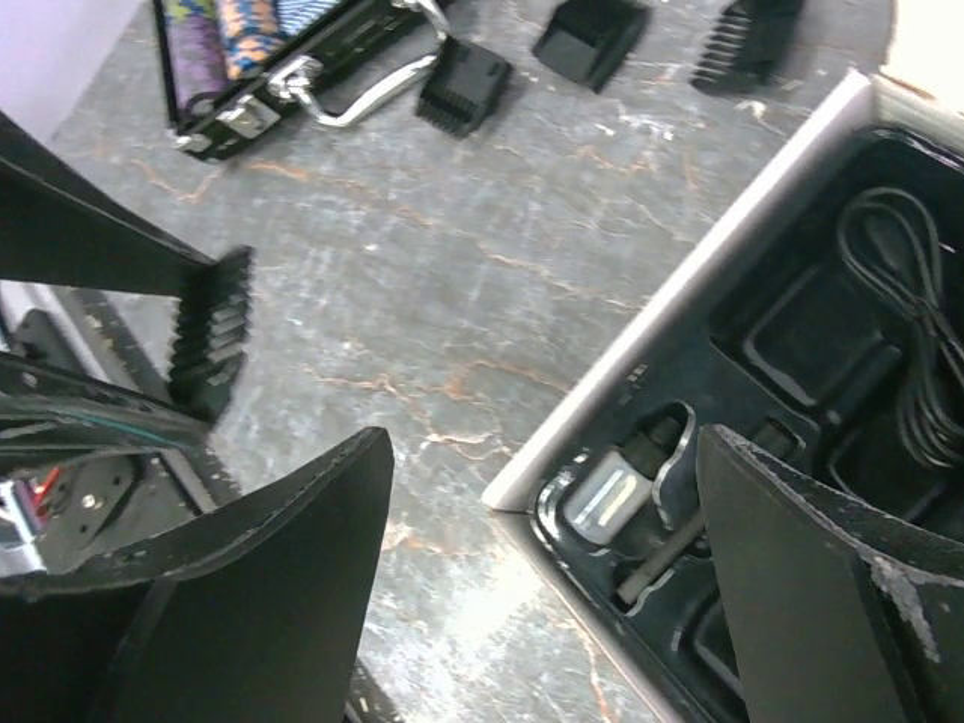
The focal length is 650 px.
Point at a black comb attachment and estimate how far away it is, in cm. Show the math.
Location: (213, 315)
Edge pixels: (200, 418), (221, 258)
Apparent span = √((221 - 200)² + (418 - 258)²) = 161 px
Actual span ≈ 5.1 cm
Distance = focal length · actual span / apparent span = 650 · 5.1 / 161 = 20.6 cm
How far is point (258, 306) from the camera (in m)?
0.408
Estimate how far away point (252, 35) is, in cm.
39.7
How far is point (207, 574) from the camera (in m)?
0.069
